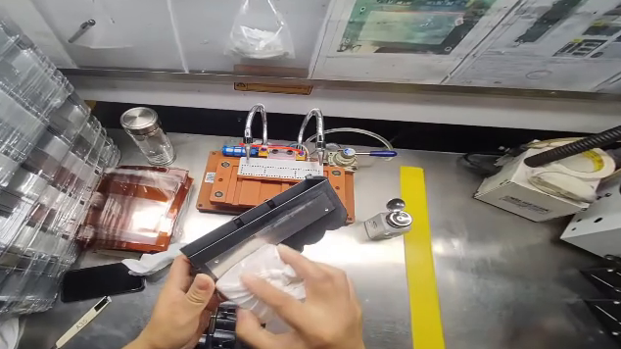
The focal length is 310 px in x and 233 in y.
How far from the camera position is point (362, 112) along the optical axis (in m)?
0.717

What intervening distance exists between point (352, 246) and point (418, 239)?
0.127m

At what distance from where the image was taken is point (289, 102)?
0.670 metres

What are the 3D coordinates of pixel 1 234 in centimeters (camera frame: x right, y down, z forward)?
(-41.7, 10.9, 32.0)

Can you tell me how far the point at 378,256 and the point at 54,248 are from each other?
2.117ft

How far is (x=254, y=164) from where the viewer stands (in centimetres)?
63.8

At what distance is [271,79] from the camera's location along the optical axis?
0.580m

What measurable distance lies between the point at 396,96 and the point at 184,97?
44.0cm

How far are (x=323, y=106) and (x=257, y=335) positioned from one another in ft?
1.916

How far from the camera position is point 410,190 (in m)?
0.787

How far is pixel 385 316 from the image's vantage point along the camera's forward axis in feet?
2.016

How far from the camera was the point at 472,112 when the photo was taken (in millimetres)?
776

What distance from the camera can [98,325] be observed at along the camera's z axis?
47.9 centimetres

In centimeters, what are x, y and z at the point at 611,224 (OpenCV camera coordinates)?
(50.4, 12.0, 71.2)

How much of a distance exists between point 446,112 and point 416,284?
467mm

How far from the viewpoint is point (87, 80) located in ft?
1.829

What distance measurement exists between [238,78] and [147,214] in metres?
0.398

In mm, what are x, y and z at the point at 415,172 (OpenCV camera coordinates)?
(225, -5, 809)
